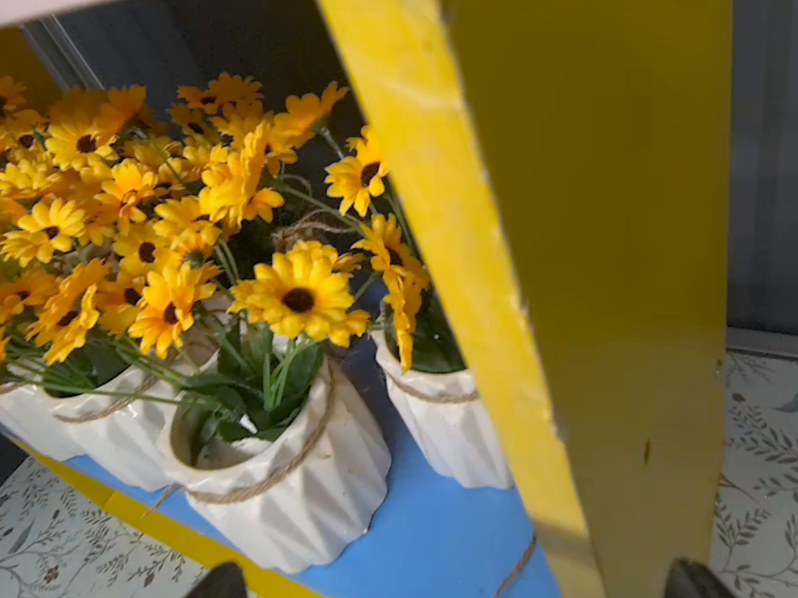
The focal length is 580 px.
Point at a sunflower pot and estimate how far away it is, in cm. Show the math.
Location: (292, 495)
Opposite edges: (191, 504), (385, 445)
Apparent size = √((385 - 191)² + (504 - 445)²) = 203 px
Real size ≈ 8.8 cm
Distance from the camera = focal length × real size / apparent size = 580 × 8.8 / 203 = 25.1 cm
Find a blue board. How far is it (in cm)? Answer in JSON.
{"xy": [416, 577], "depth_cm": 27.1}
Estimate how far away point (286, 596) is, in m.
0.43
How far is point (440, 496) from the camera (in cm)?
29.7
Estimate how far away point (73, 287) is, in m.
0.23
